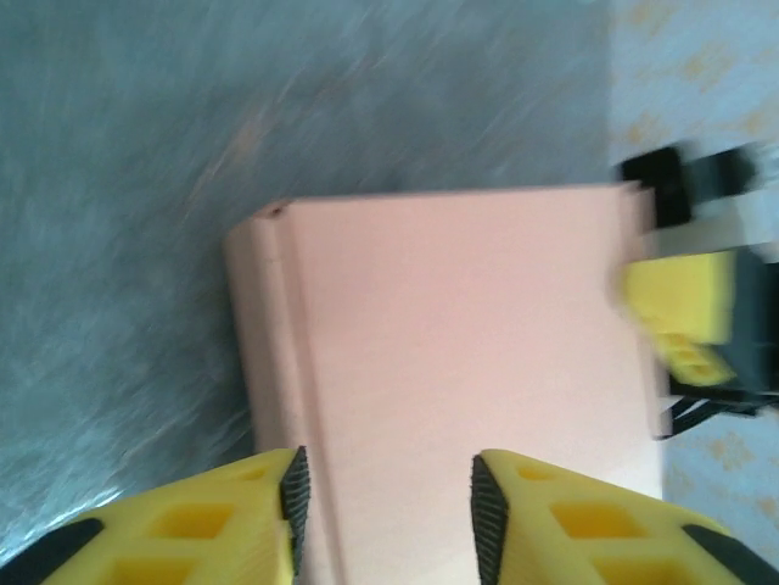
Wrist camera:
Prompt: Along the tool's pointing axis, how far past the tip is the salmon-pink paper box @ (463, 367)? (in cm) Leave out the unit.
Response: 5.1

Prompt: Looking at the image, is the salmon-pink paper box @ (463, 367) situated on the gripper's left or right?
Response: right

